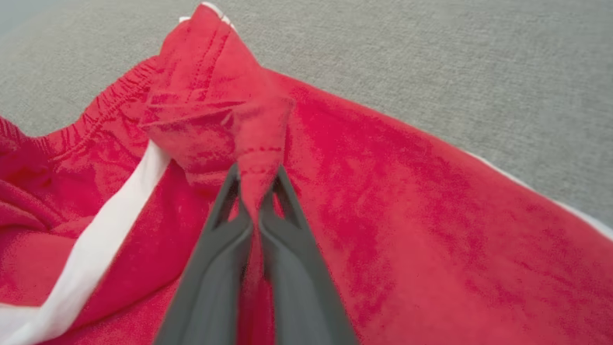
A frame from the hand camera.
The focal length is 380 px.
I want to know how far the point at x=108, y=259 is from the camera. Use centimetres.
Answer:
I'd estimate 12.3 centimetres.
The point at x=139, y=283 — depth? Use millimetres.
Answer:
I'd estimate 129 millimetres.
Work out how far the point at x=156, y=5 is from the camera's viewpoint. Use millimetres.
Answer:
That's 324 millimetres.
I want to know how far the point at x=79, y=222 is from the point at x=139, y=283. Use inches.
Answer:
I get 1.7 inches.
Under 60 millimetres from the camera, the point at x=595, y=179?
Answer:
no
